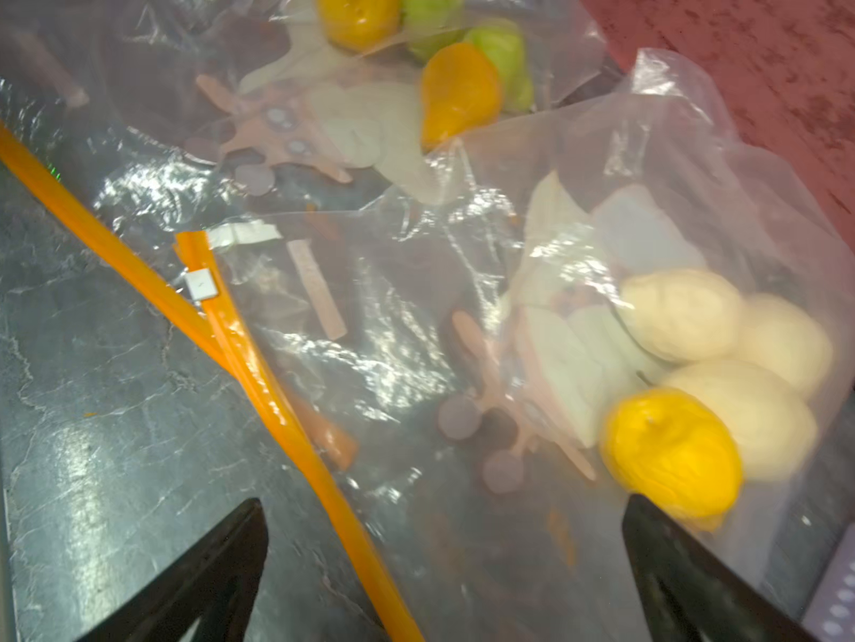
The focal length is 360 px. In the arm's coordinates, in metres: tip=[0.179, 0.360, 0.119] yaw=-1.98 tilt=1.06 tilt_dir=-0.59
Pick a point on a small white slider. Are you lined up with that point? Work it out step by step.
Small white slider: at (201, 284)
Where the gripper would land if lowered straight down: (380, 538)
Offset right in the image ~ -0.102 m
Offset up in the image ~ 0.094 m
Image right, in the arm's axes = (cos(yaw), sin(yaw)) = (cos(-1.98), sin(-1.98)) = (-0.398, -0.917)
Image up, in the arm's axes = (-sin(yaw), cos(yaw)) = (0.917, -0.398)
Move = offset right * image right + offset up * image up = -0.102 * (-0.398, -0.917) + 0.094 * (0.917, -0.398) = (0.127, 0.056) m
Goal = tip + move = (0.179, 0.360) + (0.127, 0.056) = (0.306, 0.416) m
Distance to move = sqrt(0.127**2 + 0.056**2) = 0.139 m
Lined up (within 0.02 m)? 0.139 >= 0.02, so no
